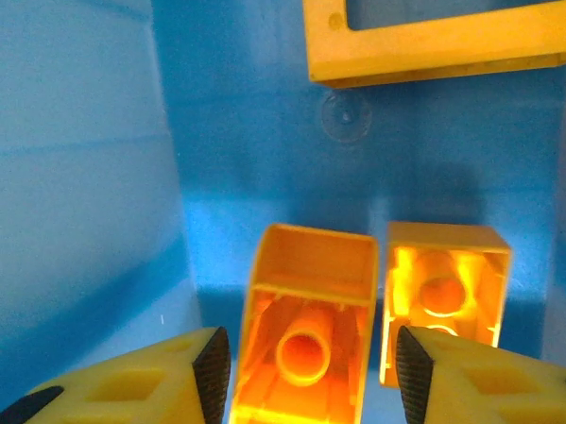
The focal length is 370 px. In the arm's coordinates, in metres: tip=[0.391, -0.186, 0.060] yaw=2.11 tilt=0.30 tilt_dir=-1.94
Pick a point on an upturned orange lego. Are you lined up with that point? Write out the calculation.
Upturned orange lego: at (302, 341)
Spot straight below the gripper: (313, 340)
Offset right in the image ≈ -0.005 m
Offset up in the image ≈ -0.004 m
Image right, in the arm's axes = (cos(yaw), sin(yaw)) = (cos(2.11), sin(2.11)) = (-0.513, 0.858)
Image up, in the arm's axes = (-sin(yaw), cos(yaw)) = (-0.858, -0.513)
Move = offset right * image right + offset up * image up = -0.005 * (-0.513, 0.858) + (-0.004) * (-0.858, -0.513) = (0.006, -0.002) m
New position = tip + move = (0.391, -0.186) + (0.006, -0.002) = (0.397, -0.188) m
Length of the move = sqrt(0.006^2 + (-0.002)^2) = 0.006 m
Lined up (within 0.02 m)? 0.006 < 0.02, so yes
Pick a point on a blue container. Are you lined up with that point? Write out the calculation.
Blue container: at (114, 171)
Spot straight below the gripper: (313, 340)
Offset right in the image ≈ -0.059 m
Offset up in the image ≈ 0.042 m
Image right, in the arm's axes = (cos(yaw), sin(yaw)) = (cos(2.11), sin(2.11)) = (-0.513, 0.858)
Image up, in the arm's axes = (-sin(yaw), cos(yaw)) = (-0.858, -0.513)
Move = offset right * image right + offset up * image up = -0.059 * (-0.513, 0.858) + 0.042 * (-0.858, -0.513) = (-0.006, -0.072) m
New position = tip + move = (0.391, -0.186) + (-0.006, -0.072) = (0.385, -0.258) m
Length of the move = sqrt((-0.006)^2 + (-0.072)^2) = 0.072 m
Lined up (within 0.02 m)? 0.072 >= 0.02, so no
